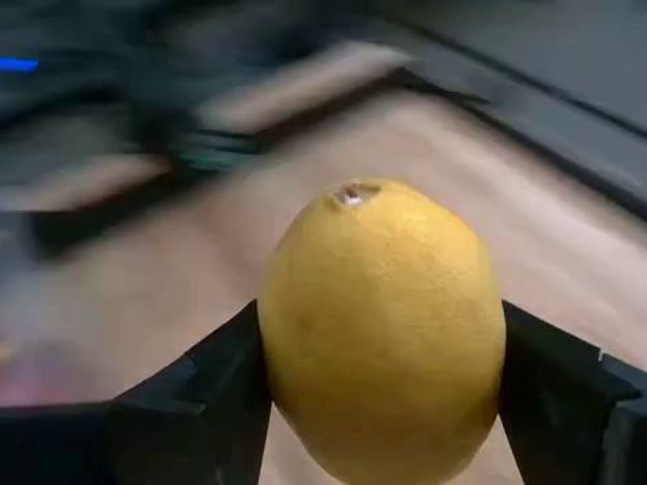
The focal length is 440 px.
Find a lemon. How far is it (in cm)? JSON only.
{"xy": [383, 317], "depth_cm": 7.5}
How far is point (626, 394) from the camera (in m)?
0.061
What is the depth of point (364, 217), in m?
0.079
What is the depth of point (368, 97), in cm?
64.6
